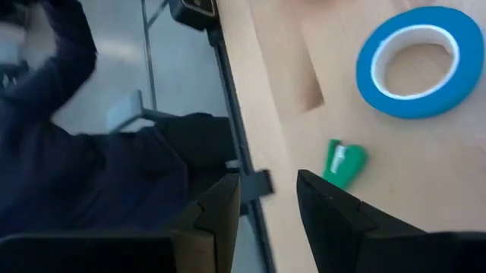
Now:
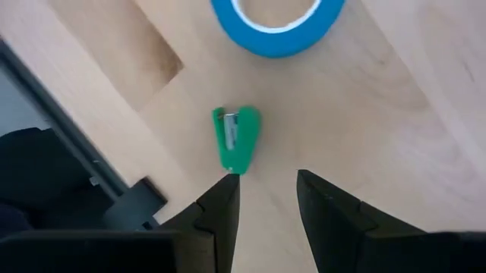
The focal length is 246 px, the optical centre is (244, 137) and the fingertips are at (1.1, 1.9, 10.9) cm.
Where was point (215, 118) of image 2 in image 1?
[330, 146]
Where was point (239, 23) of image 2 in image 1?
[372, 87]
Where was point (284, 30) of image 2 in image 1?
[407, 99]
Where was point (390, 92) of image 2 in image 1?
out of view
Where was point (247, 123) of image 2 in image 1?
[351, 157]
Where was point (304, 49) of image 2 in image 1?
[425, 117]
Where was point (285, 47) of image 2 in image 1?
[406, 111]
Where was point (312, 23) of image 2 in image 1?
[435, 98]
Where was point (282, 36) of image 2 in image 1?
[406, 103]
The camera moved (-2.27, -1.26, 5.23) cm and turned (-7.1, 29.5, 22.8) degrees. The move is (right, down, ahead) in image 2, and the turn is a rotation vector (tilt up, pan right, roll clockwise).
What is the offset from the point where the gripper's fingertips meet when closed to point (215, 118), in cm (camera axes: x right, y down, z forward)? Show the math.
Same point in image 1: (330, 146)
Lens distortion: small
Without the rotation = (330, 146) rotated by (7.1, -29.5, -22.8) degrees = (194, 108)
Disparity in x = 194 - 215 = -21 px
Pixels from centre = 194 - 244 = -50 px
Depth = (focal length × move right - pixels from centre × move ahead) / disparity = (246 × (-2.27) - (-50) × 5.23) / (-21) = (-558.42 - (-261.5)) / (-21) = -296.92 / (-21) = 14.1 cm
Right of the camera = (x - centre x) × depth / focal length = (215 - 244) × 14.1 / 246 = -1.7 cm
Down from the camera = (y - centre y) × depth / focal length = (118 - 137) × 14.1 / 246 = -1.1 cm
Offset = (right, down, depth) - fingertips = (-1.7, -1.1, 14.1) - (1.1, 1.9, 10.9) = (-2.8, -3.0, 3.2) cm
If I closed now, would that point be between the fingertips? no
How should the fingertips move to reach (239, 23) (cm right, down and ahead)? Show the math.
Same point in image 1: (372, 87)
Lens distortion: small
Without the rotation = (372, 87) rotated by (7.1, -29.5, -22.8) degrees = (208, 41)
Disparity in x = 208 - 239 = -31 px
Pixels from centre = 208 - 244 = -36 px
Depth = (focal length × move right - pixels from centre × move ahead) / disparity = (246 × (-2.27) - (-36) × 5.23) / (-31) = (-558.42 - (-188.28)) / (-31) = -370.14 / (-31) = 11.9 cm
Right of the camera = (x - centre x) × depth / focal length = (239 - 244) × 11.9 / 246 = -0.2 cm
Down from the camera = (y - centre y) × depth / focal length = (23 - 137) × 11.9 / 246 = -5.5 cm
Offset = (right, down, depth) - fingertips = (-0.2, -5.5, 11.9) - (1.1, 1.9, 10.9) = (-1.3, -7.4, 1.0) cm
If I closed now, would that point be between the fingertips? no
